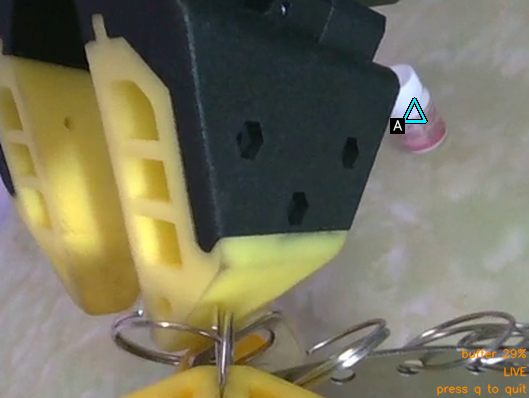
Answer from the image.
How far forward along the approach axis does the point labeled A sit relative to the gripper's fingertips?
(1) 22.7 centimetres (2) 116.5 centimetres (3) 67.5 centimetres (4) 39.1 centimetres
1
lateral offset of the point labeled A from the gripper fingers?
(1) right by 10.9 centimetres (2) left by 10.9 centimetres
1
